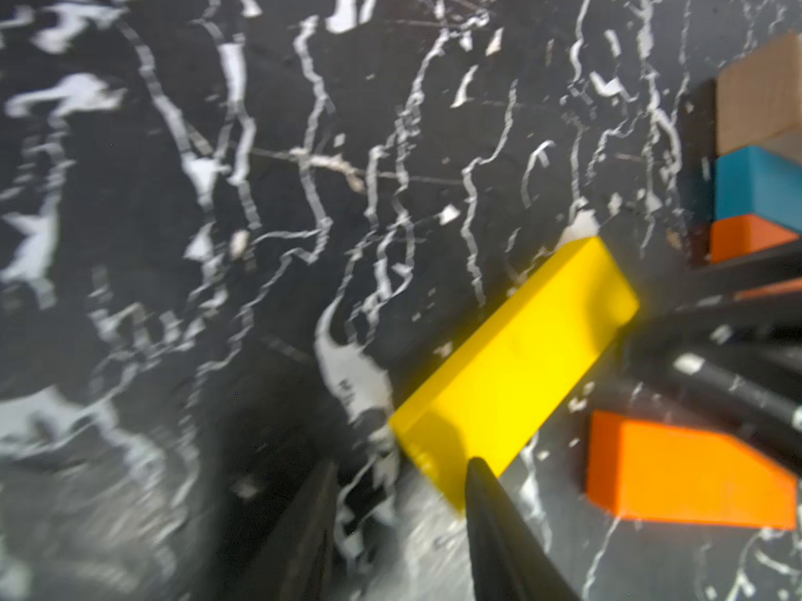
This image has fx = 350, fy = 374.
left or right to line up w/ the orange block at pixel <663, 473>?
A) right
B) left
A)
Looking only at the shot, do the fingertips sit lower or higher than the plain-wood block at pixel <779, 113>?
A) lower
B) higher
A)
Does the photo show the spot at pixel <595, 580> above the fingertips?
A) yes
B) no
B)
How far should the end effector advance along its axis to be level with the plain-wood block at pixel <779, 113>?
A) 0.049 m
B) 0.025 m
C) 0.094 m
C)
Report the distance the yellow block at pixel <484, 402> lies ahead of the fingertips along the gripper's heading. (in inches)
0.4 in
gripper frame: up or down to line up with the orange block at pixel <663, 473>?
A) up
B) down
B)
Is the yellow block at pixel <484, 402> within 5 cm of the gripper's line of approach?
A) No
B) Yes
B)
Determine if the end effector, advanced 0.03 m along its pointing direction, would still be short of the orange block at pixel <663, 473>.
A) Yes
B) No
B)
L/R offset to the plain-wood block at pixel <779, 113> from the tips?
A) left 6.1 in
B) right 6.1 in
B)
